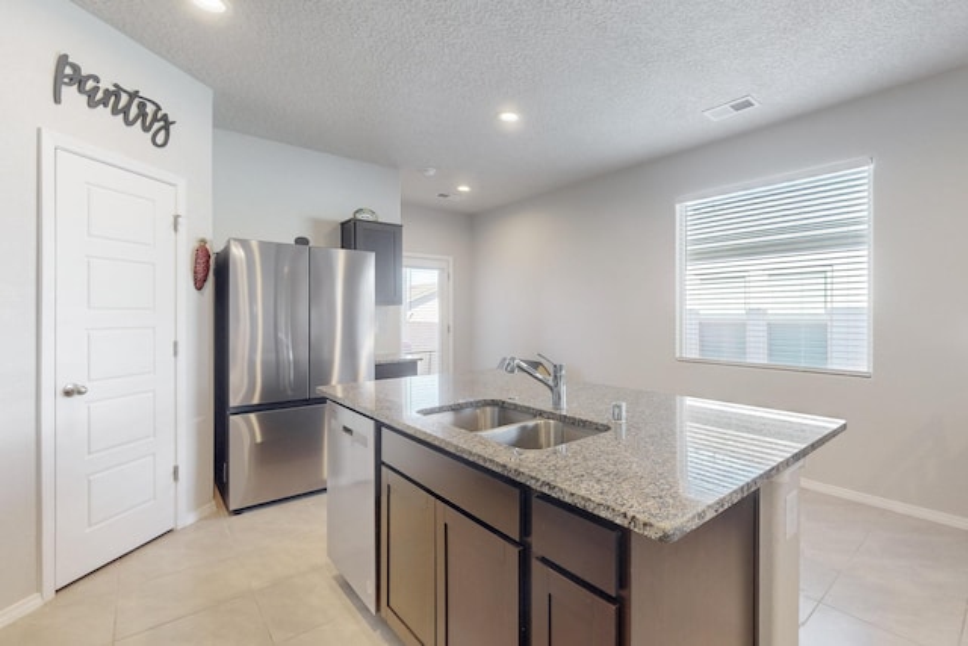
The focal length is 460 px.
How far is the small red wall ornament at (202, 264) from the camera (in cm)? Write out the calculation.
Edge pixels: (202, 238), (202, 290)
Actual size: about 32.8 cm
Size in the image = 290 - 238 = 52 px
Depth = focal length * actual size / size in the image = 460 * 32.8 / 52 = 290.2 cm
